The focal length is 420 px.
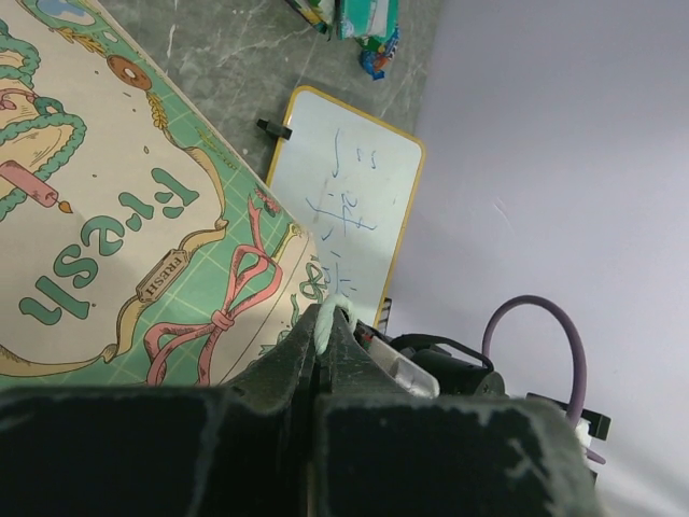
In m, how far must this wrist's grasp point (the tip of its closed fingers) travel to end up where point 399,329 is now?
0.857

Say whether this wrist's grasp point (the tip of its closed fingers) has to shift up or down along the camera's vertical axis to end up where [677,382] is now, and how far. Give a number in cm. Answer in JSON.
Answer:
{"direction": "down", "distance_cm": 19.0}

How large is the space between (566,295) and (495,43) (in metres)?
0.527

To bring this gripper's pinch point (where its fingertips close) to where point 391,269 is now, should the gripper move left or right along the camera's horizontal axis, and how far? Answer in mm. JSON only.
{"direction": "right", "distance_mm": 67}

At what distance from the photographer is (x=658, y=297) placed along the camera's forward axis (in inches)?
28.60

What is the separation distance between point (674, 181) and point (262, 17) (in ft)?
2.339

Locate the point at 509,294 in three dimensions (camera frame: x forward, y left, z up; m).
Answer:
(0.853, -0.338, -0.067)

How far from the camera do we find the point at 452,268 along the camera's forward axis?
0.913m

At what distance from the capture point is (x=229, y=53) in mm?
448

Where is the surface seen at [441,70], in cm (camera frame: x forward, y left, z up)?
(91.3, -21.5, 41.6)

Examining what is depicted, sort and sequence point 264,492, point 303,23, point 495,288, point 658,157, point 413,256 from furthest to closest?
1. point 413,256
2. point 495,288
3. point 658,157
4. point 303,23
5. point 264,492

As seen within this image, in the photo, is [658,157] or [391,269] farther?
[658,157]

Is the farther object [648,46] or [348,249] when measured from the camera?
[648,46]

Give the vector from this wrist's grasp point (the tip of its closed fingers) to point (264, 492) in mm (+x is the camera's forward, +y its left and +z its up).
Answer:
(-94, 12, -12)

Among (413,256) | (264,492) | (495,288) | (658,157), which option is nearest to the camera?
(264,492)

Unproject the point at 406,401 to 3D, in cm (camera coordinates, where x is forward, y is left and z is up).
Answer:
(3.3, -0.5, -1.1)

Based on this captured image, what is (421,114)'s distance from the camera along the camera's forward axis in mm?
936

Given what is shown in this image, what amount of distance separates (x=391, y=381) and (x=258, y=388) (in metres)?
0.025

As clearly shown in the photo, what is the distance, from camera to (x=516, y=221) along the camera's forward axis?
2.765 ft

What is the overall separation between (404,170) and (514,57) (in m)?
0.455

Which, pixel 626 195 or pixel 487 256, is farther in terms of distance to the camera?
pixel 487 256

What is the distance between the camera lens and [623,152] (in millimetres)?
747

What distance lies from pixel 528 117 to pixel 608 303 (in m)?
0.384

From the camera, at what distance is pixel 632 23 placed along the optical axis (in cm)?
73.9

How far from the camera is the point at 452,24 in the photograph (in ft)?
2.954

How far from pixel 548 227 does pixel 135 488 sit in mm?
888

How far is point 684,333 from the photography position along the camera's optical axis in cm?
71.0
